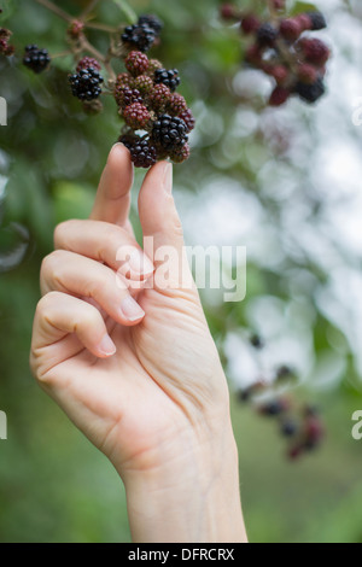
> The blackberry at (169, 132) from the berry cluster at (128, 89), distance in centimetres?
3.3
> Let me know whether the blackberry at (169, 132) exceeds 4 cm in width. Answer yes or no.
No
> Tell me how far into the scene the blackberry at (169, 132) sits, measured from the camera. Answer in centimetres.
37.8
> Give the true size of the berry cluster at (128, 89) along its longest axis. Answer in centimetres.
11.8
